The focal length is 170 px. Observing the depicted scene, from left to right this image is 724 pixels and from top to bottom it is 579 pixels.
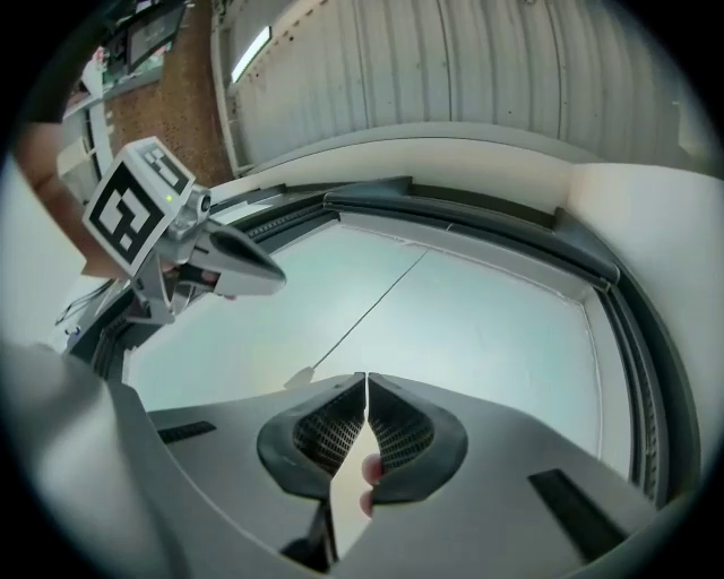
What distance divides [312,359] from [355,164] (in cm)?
144.4

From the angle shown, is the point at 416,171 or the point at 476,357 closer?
the point at 476,357

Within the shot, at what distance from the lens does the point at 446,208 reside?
0.35 meters

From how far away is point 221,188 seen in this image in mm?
1779

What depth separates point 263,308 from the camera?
0.30 m

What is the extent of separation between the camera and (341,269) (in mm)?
385

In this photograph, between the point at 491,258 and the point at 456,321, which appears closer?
the point at 456,321

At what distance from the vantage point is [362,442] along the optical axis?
14.4cm

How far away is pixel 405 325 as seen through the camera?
0.843ft

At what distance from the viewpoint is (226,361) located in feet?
0.69

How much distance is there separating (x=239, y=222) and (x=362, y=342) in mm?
459

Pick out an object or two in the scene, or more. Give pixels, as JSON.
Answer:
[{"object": "corrugated wall", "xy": [453, 68]}]

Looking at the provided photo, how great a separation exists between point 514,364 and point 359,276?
1.029 ft

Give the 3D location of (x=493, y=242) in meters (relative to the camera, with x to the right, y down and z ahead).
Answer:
(0.269, -0.100, 0.303)

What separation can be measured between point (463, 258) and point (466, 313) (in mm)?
197

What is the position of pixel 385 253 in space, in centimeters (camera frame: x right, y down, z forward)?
(5.0, -9.3, 42.9)

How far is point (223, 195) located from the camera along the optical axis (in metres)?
1.85

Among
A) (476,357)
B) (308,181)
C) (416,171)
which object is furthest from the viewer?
(308,181)
